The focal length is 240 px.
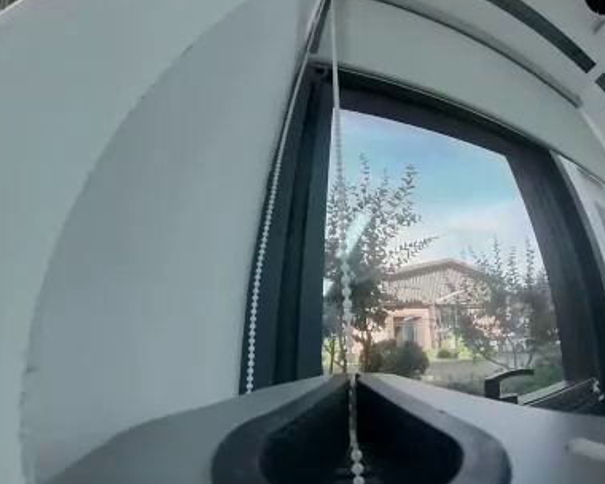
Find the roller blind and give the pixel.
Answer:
[473,72]

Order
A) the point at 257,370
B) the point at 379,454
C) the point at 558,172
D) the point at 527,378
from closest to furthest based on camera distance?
the point at 379,454, the point at 257,370, the point at 527,378, the point at 558,172

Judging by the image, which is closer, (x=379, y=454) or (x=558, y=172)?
(x=379, y=454)

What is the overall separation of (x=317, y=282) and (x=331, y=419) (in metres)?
0.234

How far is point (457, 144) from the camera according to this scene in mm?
523

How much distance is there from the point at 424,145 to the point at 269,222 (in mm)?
435

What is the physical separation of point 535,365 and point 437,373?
26.1cm

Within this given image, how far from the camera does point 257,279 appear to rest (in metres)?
0.264

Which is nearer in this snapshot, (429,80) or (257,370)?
(257,370)

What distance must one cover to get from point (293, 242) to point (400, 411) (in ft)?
0.895

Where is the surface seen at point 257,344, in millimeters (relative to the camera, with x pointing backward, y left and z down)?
(-235, 49, 104)

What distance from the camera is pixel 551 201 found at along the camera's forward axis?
468mm

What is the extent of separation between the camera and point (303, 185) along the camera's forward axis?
0.369 metres

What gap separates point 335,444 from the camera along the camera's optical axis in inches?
3.08

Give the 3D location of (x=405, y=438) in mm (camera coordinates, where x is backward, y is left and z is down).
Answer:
(-62, -33, 68)

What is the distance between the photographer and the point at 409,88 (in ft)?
1.681

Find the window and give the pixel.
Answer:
(449, 273)

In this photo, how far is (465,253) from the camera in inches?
15.82

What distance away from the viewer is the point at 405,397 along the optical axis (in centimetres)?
7.0
